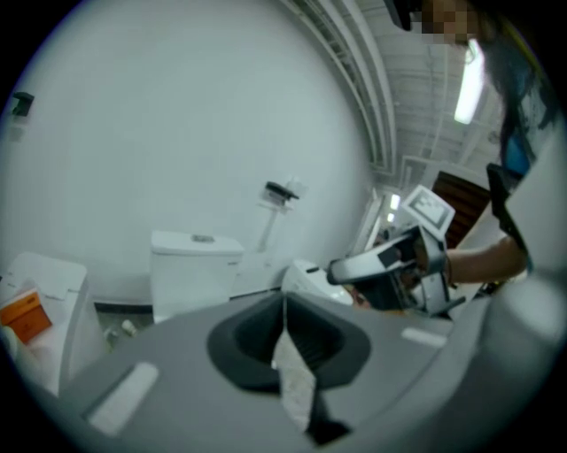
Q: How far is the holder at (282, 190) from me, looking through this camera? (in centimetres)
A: 94.9 centimetres
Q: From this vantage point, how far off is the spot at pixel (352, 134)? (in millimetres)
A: 1527 millimetres
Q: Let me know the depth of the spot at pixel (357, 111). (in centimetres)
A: 146.5 centimetres
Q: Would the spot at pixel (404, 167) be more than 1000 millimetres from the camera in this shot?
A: yes
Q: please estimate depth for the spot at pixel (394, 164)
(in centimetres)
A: 198.7 centimetres
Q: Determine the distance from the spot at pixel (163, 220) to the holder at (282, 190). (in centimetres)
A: 76.8 centimetres
